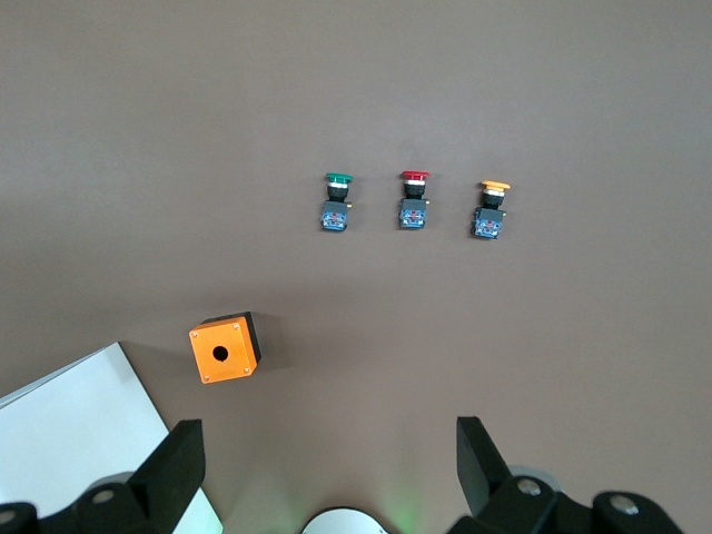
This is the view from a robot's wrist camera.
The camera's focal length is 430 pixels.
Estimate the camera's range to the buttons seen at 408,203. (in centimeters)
59.4 cm.
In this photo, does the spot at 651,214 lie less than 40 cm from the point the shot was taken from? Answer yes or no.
no
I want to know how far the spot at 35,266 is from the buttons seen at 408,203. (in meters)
I'd say 0.567 m.
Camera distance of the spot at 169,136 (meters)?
About 0.612 m from the camera.
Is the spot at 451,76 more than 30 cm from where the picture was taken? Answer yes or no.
yes
